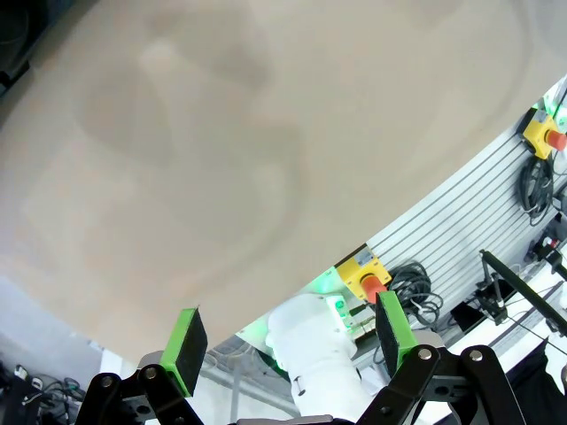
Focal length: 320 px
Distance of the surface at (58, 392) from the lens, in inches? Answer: 65.7 inches.
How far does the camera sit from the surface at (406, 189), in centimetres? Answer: 37.5 centimetres.
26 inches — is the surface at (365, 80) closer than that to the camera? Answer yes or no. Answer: Yes.
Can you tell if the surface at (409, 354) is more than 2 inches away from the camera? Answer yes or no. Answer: Yes.
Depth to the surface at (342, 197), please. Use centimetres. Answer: 35.9 centimetres.
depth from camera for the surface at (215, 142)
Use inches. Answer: 11.6 inches.
